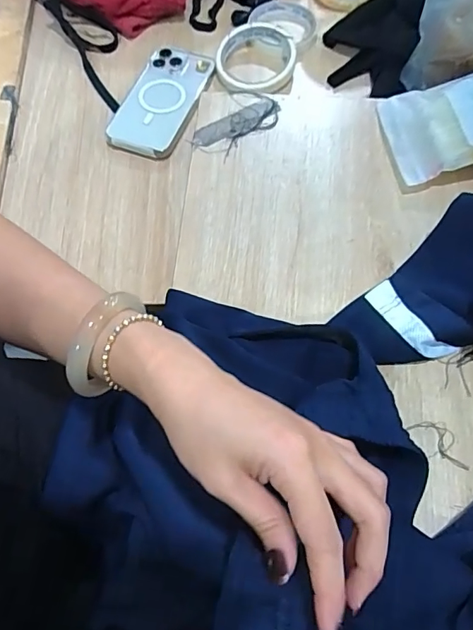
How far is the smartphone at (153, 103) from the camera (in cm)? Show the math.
Edges: (188, 52), (132, 153)
Physical span parallel to the image plane ~ 13.6 cm
Apparent span = sqrt((188 - 132)**2 + (153 - 52)**2) = 115 px
Focal length ~ 470 px
Depth = focal length * physical span / apparent span = 470 * 13.6 / 115 = 55.6 cm
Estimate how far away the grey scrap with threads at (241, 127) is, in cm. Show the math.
Edges: (193, 148), (279, 105)
Physical span parallel to the image plane ~ 10.1 cm
Apparent span = sqrt((279 - 193)**2 + (148 - 105)**2) = 96 px
Depth = focal length * physical span / apparent span = 470 * 10.1 / 96 = 49.4 cm
